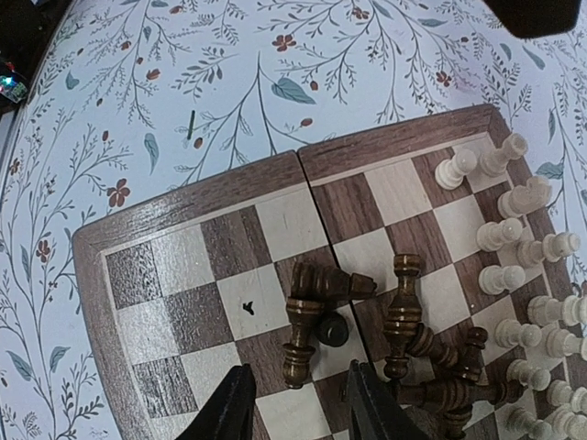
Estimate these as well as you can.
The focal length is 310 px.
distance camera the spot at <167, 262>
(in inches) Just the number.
5.9
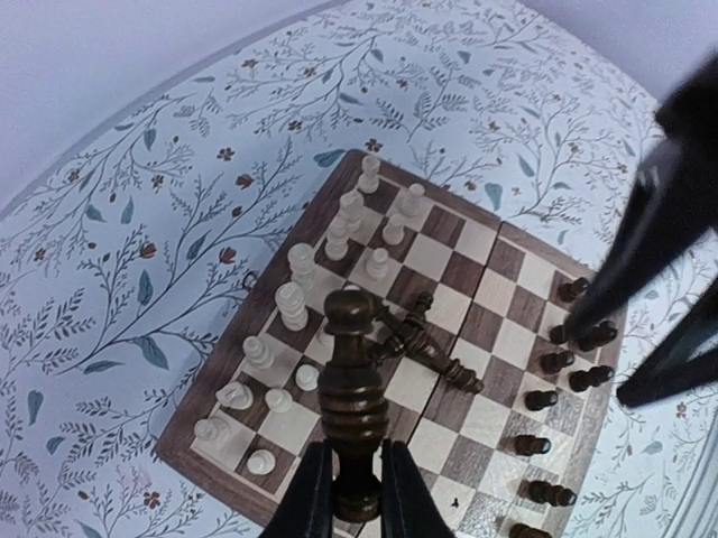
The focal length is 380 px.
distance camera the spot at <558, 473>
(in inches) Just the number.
8.7
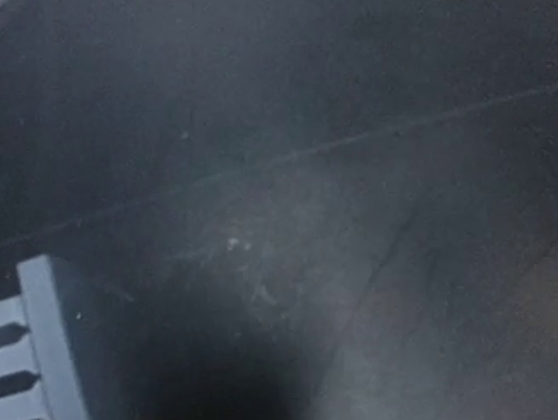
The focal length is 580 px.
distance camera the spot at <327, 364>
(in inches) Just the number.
4.6
